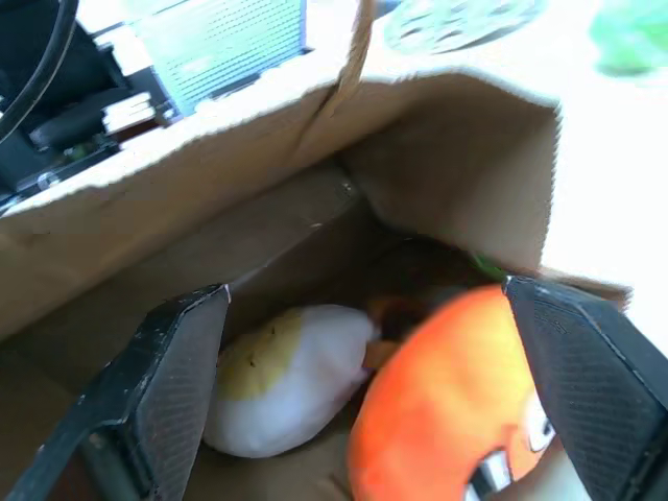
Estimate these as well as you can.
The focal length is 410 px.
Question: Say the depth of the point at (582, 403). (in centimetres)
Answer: 7 cm, roughly.

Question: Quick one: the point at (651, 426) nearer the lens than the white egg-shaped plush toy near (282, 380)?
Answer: Yep

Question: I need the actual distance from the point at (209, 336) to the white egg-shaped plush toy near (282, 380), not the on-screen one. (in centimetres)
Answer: Looks like 10 cm.

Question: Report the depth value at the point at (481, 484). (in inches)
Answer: Maybe 5 in.

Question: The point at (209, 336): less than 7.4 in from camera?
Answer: Yep

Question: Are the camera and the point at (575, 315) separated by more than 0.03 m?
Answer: Yep

